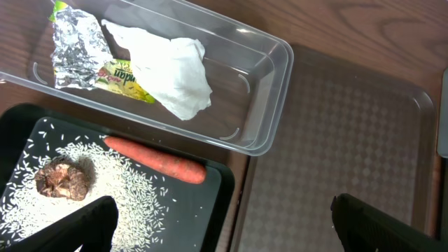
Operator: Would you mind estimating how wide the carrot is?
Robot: Maybe 22 mm.
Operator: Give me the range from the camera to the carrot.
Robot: Roughly 284 mm from the viewpoint.
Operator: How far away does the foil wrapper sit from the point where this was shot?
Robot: Approximately 282 mm.
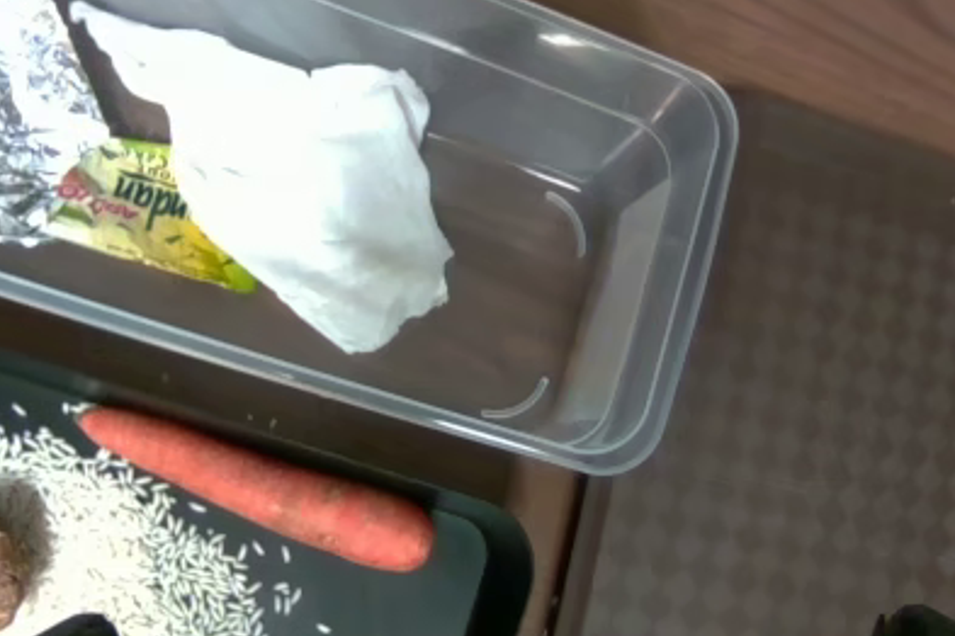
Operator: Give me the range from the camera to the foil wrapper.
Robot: Roughly 282 mm from the viewpoint.
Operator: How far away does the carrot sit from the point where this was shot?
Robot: Approximately 284 mm.
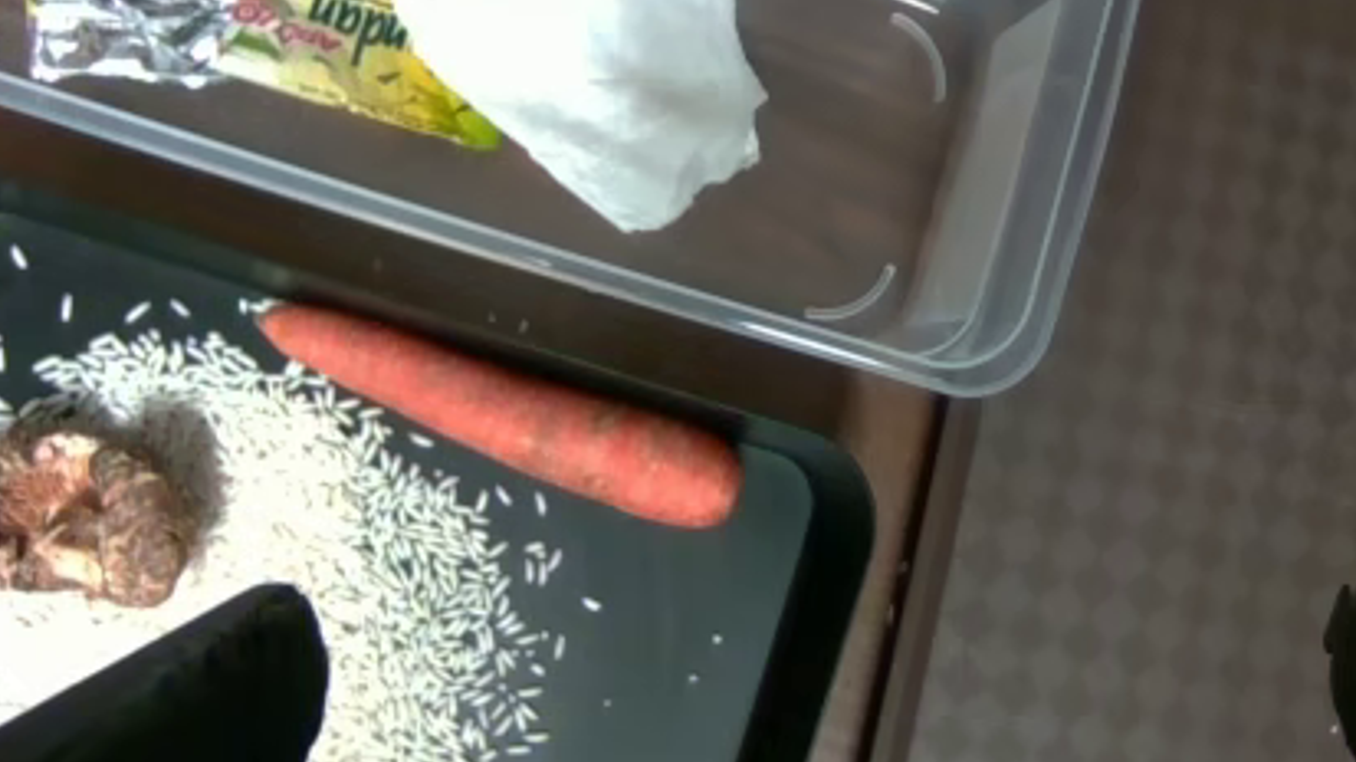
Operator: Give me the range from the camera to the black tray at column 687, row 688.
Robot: Roughly 304 mm from the viewpoint.
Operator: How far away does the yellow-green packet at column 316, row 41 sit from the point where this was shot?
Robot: Approximately 291 mm.
